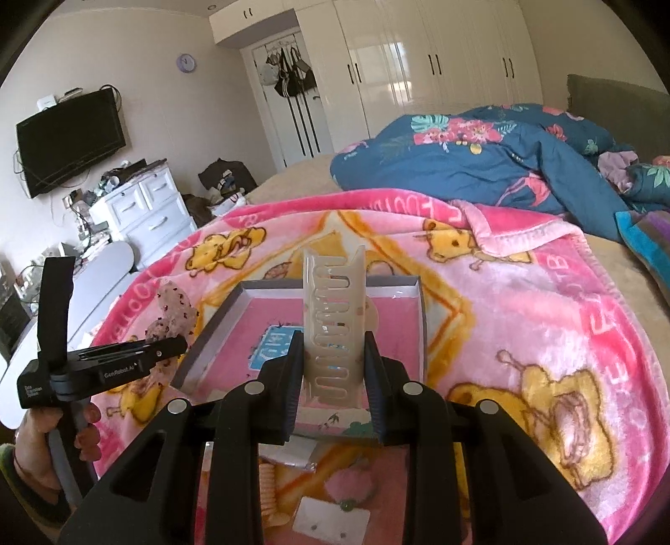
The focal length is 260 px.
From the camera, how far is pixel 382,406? 7.0 cm
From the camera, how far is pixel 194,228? 151.8 cm
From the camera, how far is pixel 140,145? 131.0 cm
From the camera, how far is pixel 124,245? 99.2 cm
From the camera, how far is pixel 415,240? 45.3 cm
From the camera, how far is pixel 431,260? 41.7 cm
